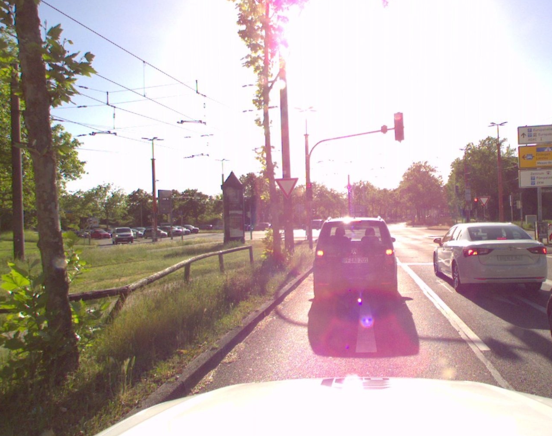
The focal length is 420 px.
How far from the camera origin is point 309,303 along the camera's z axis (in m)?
7.87

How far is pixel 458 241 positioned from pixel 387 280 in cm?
192

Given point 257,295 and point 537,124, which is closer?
point 257,295

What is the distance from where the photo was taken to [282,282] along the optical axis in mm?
9539

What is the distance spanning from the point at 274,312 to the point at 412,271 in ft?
19.9

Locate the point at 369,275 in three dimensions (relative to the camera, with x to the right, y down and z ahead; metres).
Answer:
(1.84, 1.11, 7.83)

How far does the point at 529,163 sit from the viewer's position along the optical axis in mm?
20106

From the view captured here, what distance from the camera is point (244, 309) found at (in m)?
6.80

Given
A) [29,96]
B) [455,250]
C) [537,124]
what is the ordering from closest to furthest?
1. [29,96]
2. [455,250]
3. [537,124]

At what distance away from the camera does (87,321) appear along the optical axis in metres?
4.20

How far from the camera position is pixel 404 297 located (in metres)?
8.03

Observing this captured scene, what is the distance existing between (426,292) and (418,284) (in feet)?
3.43

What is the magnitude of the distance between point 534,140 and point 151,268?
1924 cm

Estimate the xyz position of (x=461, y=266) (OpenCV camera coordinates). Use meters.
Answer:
(3.82, 0.99, 8.03)

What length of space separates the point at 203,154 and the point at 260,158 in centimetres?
1099

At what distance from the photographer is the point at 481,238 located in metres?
7.87

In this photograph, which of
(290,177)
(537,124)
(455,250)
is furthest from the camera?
(537,124)

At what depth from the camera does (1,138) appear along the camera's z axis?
1190 inches

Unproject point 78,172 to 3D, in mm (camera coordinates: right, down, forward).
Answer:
(-13617, -3160, 32877)

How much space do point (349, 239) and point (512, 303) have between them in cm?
393

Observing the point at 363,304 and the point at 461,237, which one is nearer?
the point at 363,304

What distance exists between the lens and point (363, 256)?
8016 mm

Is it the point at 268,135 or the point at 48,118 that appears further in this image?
the point at 268,135
